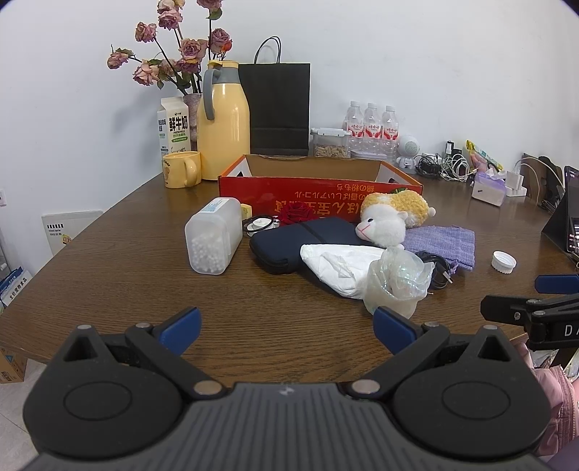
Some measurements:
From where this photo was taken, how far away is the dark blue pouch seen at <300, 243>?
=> The camera is 31 cm from the dark blue pouch seen at <300, 243>.
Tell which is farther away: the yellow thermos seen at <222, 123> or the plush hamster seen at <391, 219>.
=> The yellow thermos is farther.
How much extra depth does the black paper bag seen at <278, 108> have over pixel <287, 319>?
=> Depth difference is 48 cm.
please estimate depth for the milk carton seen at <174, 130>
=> About 66 cm.
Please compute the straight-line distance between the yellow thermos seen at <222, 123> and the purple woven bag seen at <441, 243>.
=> ~54 cm
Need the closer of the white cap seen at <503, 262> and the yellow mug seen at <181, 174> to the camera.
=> Going with the white cap.
